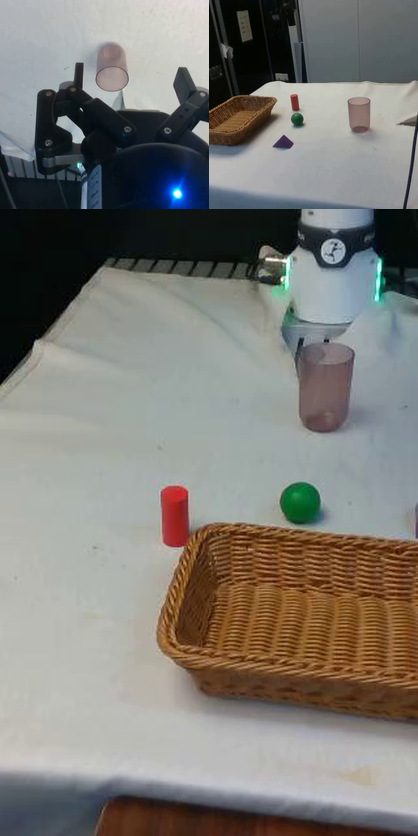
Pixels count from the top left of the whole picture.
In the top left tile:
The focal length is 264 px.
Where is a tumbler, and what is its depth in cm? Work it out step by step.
Position in the image: (111, 67)
Opposite edges: (96, 67), (126, 67)
Span in the image = 126 - 96 = 30 px
Actual span: about 6.2 cm
Depth = focal length * actual span / span in the image = 264 * 6.2 / 30 = 54.6 cm
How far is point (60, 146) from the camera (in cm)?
14.3
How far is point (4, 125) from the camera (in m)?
0.82
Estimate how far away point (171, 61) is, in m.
0.62
